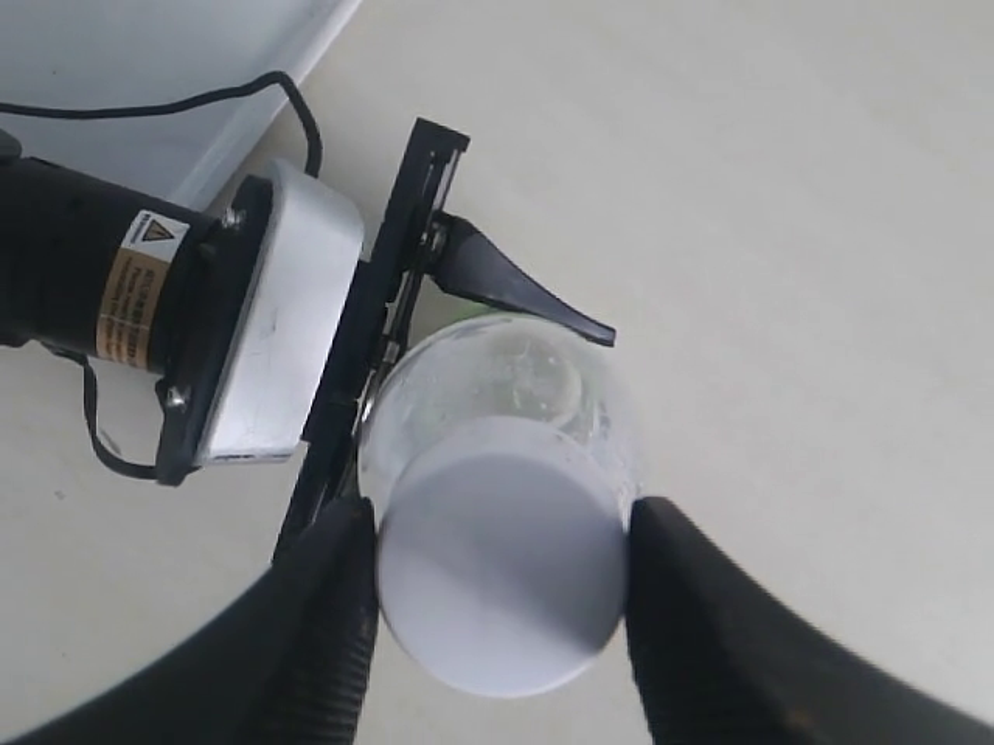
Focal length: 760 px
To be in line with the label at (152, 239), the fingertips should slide 4 inches to the left.
